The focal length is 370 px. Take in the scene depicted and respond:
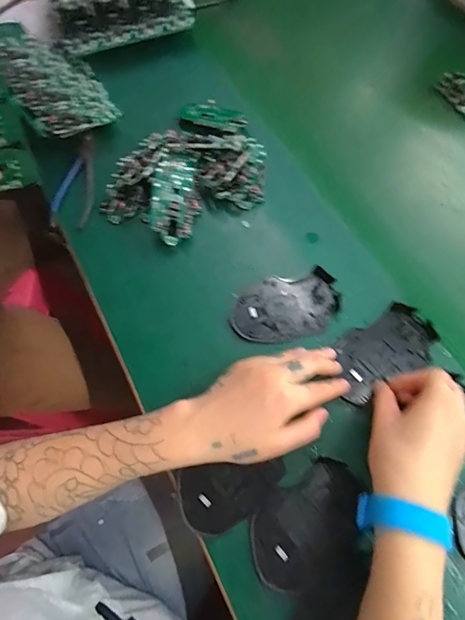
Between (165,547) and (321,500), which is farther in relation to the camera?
(165,547)

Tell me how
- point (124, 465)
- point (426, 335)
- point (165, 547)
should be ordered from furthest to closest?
1. point (165, 547)
2. point (426, 335)
3. point (124, 465)

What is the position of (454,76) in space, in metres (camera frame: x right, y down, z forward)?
(0.311, -0.326, 0.518)

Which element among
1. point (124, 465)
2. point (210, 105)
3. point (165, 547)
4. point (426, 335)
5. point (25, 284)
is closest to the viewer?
point (124, 465)

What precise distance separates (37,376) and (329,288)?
48.7 centimetres

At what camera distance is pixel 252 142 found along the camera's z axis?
0.48 meters

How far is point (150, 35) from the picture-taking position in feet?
1.77

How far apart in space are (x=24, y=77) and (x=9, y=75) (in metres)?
0.02

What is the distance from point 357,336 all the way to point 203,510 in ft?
0.74

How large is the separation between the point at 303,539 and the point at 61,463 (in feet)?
0.72

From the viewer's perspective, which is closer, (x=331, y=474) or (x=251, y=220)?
(x=331, y=474)

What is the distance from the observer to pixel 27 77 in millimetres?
479

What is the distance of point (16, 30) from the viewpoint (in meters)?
0.57

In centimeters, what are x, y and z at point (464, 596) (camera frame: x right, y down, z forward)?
(18.9, 23.3, 30.1)

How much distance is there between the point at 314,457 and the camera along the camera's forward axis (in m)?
0.34

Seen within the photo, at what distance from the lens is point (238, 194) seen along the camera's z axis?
445 millimetres

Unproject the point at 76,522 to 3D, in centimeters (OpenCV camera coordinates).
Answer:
(-19.2, 26.3, 45.8)

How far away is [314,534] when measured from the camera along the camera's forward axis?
318 mm

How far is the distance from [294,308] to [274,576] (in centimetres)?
24.6

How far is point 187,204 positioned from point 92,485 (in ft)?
1.03

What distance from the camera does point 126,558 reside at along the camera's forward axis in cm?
43.3

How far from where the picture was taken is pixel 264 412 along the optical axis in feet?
1.02

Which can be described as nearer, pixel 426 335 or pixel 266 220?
pixel 426 335
